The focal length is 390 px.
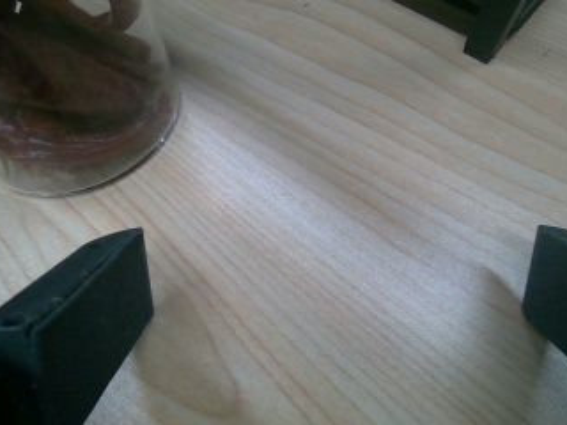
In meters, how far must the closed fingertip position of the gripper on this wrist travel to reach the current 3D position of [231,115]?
0.050

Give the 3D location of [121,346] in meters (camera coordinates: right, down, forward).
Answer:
(-0.029, 0.024, 0.071)

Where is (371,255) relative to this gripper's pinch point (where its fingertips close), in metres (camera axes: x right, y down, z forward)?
(0.010, 0.005, -0.011)

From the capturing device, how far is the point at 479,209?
106 millimetres

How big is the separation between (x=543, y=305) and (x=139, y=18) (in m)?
0.115

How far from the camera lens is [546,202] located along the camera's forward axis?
0.106m

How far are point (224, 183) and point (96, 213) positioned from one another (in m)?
0.037

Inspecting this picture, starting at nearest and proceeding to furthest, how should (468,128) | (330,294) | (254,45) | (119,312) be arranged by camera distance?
(119,312) < (330,294) < (468,128) < (254,45)

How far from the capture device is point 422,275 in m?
0.098

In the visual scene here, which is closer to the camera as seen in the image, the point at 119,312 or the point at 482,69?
the point at 119,312

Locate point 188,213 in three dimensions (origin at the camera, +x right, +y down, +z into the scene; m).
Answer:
(-0.026, 0.000, 0.109)

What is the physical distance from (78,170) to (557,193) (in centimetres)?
13.5

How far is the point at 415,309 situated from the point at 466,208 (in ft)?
0.111

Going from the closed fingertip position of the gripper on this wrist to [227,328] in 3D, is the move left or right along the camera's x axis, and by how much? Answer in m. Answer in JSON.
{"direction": "left", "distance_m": 0.027}

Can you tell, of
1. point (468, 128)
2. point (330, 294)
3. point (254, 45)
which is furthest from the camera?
point (254, 45)

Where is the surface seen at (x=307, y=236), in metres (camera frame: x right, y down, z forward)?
(0.007, 0.006, 0.105)

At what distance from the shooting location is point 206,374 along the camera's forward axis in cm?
9.0

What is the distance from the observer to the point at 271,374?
0.089 meters

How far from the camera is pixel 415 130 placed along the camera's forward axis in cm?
12.0

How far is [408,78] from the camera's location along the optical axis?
130 mm

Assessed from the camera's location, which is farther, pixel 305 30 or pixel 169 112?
pixel 305 30

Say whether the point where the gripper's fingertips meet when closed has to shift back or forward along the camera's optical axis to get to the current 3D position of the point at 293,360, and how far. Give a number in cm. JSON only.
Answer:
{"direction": "back", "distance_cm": 2.2}

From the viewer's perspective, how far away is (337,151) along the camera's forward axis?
4.61 inches

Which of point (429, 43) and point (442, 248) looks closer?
point (442, 248)

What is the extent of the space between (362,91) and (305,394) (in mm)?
94

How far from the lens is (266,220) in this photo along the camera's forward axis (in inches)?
4.22

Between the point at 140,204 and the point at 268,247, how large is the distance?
1.54 inches
